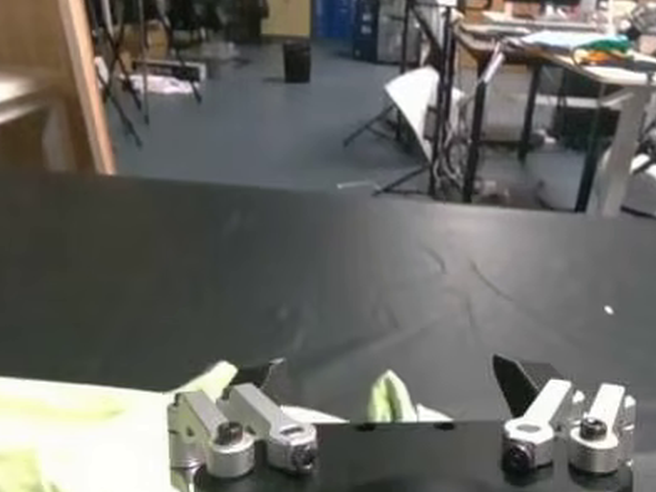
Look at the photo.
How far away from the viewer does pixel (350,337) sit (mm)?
Approximately 373 millimetres
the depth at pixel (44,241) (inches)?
Approximately 19.2 inches
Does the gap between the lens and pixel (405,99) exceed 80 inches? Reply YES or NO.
YES
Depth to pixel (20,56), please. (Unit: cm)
Approximately 143.7 centimetres
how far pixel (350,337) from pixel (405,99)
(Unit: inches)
Approximately 116.0 inches
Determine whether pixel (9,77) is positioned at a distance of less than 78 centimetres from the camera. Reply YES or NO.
NO
